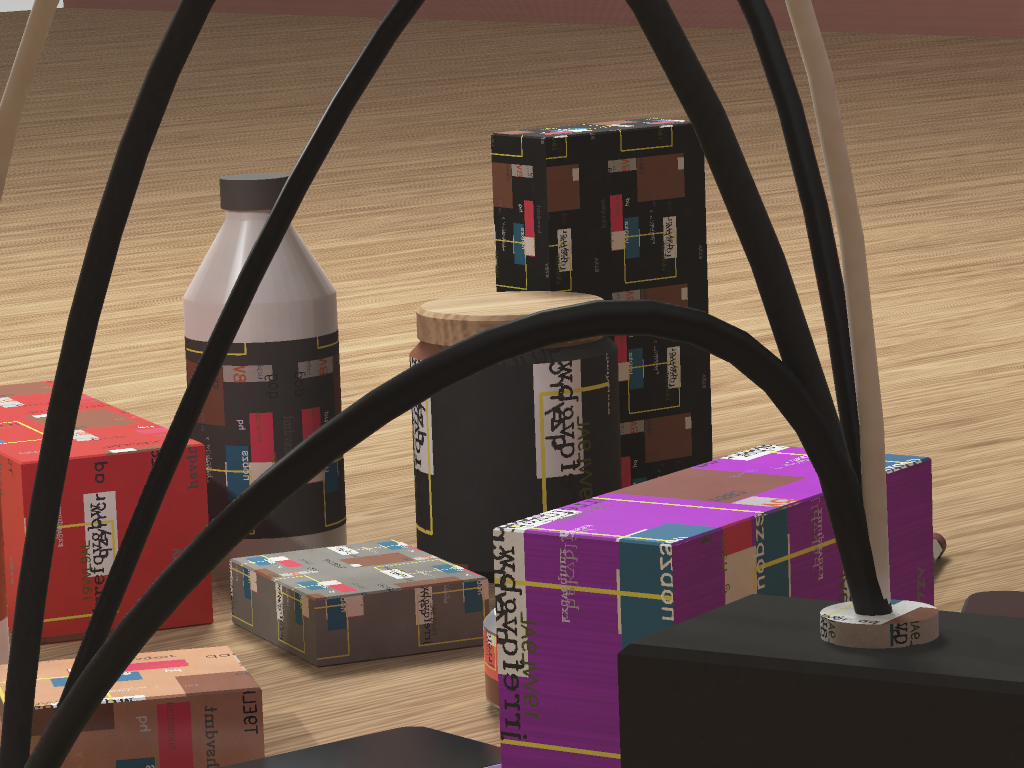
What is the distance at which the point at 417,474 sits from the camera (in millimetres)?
1604

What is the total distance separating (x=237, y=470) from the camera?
1.619m

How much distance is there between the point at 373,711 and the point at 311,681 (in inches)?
2.24

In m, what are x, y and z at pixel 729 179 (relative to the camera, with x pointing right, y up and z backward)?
(0.044, 0.042, -0.774)

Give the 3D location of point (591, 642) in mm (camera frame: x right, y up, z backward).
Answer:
(25, -80, -1180)

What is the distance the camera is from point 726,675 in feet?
2.546

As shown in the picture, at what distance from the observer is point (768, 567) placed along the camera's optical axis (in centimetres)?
120.8

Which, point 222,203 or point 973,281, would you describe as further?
point 973,281

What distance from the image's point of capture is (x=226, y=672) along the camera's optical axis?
1317 millimetres

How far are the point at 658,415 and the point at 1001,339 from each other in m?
0.591

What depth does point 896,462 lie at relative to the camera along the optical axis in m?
1.286

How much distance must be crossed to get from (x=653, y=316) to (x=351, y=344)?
155.5 cm

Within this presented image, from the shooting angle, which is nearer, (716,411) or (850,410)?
(850,410)

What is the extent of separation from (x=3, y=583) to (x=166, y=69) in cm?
50.3

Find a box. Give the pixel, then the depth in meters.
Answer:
(358, 602), 1.444 meters

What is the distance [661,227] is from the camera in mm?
1679

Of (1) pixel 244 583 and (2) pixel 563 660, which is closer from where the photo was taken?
(2) pixel 563 660

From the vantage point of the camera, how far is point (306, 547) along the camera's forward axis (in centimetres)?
162.8
